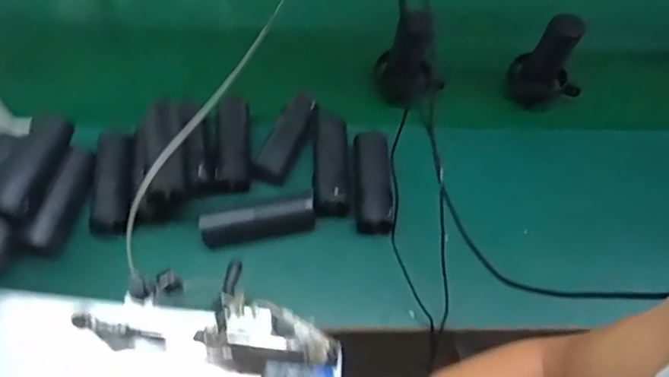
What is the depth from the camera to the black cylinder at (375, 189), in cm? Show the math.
Opposite edges: (372, 130), (374, 234)
True size across the line of sight ≈ 15.9 cm
Size in the image = √((374 − 372)² + (234 − 130)²) = 104 px
Focal length ≈ 500 px
Distance = focal length × true size / size in the image = 500 × 15.9 / 104 = 76.4 cm
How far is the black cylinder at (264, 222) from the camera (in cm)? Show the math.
Opposite edges: (200, 232), (314, 211)
True size across the line of sight ≈ 17.0 cm
Size in the image = √((314 − 200)² + (232 − 211)²) = 116 px
Distance = focal length × true size / size in the image = 500 × 17.0 / 116 = 73.3 cm
